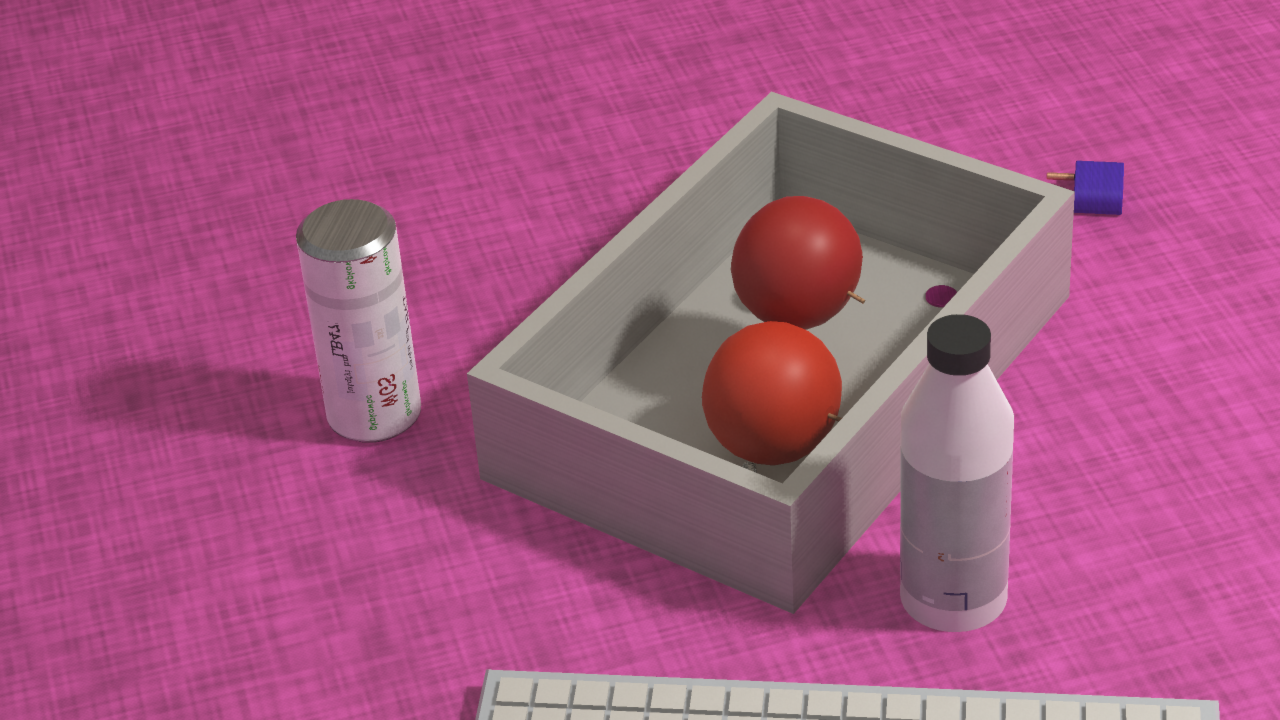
what depth is the can near (359,319) at
=> 1.48 meters
what depth is the bottle near (956,483) at
=> 1.34 meters
what depth is pixel (324,307) at
=> 1.48 meters
what depth is the plug near (1096,186) at
=> 1.66 meters
what depth is pixel (839,494) at
=> 1.42 meters
what depth is the coin near (939,295) at
=> 1.61 meters
Looking at this photo, what's the depth of pixel (41,710)?
=> 1.40 meters
From the viewpoint of this shot, is pixel (913,704) under 0.9 meters away?
=> Nope
